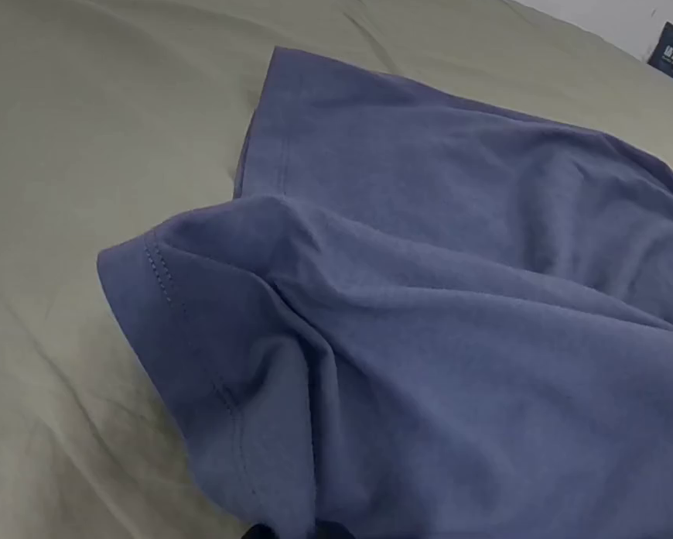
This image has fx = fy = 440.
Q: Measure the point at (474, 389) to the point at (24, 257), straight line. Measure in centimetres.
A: 18.3 cm.
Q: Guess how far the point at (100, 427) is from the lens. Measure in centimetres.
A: 11.7 cm.
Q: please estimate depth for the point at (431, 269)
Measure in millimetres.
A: 171 mm.
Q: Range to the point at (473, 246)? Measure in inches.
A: 7.9 in.
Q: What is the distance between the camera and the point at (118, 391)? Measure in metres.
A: 0.126 m.
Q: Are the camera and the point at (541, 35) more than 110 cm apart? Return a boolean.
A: False
